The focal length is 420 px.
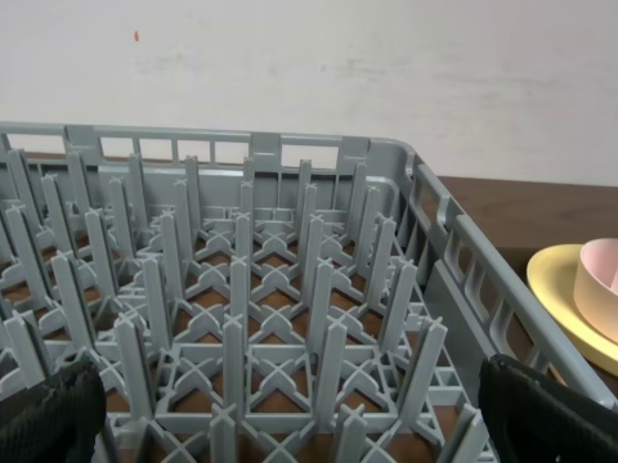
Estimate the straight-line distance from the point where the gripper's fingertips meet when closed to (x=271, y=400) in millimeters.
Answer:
192

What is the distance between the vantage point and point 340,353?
0.226 m

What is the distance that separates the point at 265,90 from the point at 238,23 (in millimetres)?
87

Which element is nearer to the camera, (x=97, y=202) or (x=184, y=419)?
(x=184, y=419)

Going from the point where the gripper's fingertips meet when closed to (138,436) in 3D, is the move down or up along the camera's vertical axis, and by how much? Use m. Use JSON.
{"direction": "down", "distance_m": 0.084}

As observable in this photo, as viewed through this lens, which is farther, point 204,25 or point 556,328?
point 204,25

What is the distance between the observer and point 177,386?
0.859ft

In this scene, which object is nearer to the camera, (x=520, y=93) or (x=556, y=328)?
(x=556, y=328)

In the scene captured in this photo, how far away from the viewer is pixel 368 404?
0.273 metres

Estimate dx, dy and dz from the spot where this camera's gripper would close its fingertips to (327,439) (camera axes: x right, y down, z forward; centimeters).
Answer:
(1.7, 9.1, 15.5)

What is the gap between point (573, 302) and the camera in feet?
1.241

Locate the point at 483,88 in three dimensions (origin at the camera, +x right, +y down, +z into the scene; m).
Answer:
(0.231, -0.191, 0.567)

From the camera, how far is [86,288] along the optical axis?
13.36 inches

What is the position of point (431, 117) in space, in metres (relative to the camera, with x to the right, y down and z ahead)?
(0.169, -0.157, 0.586)

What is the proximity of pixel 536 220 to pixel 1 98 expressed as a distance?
717 millimetres

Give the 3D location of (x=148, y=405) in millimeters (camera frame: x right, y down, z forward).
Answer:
(-94, 103, 240)

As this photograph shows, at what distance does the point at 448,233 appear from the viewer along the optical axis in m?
0.338

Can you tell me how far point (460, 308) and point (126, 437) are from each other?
231 mm

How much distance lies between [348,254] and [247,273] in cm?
17.7

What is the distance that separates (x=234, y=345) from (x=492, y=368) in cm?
14.6

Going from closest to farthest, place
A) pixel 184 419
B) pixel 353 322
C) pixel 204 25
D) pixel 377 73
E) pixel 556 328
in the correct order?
pixel 556 328 → pixel 184 419 → pixel 353 322 → pixel 204 25 → pixel 377 73

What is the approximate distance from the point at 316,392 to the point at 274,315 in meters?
0.083

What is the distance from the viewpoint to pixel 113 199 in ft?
1.149

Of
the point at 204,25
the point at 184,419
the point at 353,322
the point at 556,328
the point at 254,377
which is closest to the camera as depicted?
the point at 556,328

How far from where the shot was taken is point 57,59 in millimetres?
521

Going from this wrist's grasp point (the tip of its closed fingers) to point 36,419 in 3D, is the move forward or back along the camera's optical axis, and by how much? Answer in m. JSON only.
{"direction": "back", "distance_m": 0.026}

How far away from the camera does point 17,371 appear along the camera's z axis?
25.3 cm
